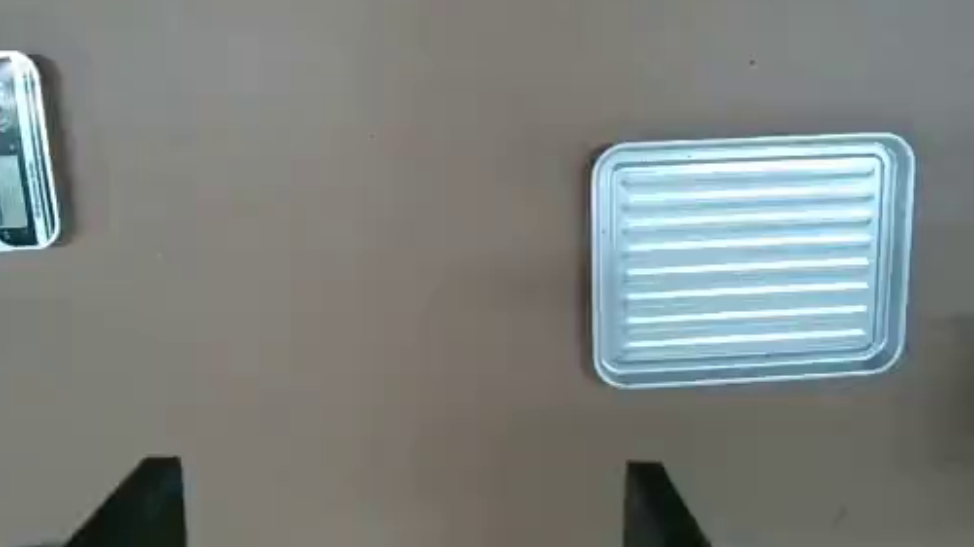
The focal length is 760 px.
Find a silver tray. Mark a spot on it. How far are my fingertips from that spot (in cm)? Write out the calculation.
Where the fingertips would meet: pixel (409, 473), depth ≈ 15.6 cm
Silver tray: pixel (750, 257), depth ≈ 60.7 cm
Forward = object depth - fingertip depth = 60.7 - 15.6 = 45.1 cm
Right of the fingertips ≈ 25.1 cm
Down from the fingertips ≈ -2.7 cm
Total distance = √(forward² + right² + down²) = √(45.1² + 25.1² + (-2.7)²) = 51.7 cm
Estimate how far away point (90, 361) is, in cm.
60.6
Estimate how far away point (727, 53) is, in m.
0.582
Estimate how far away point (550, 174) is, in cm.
59.3
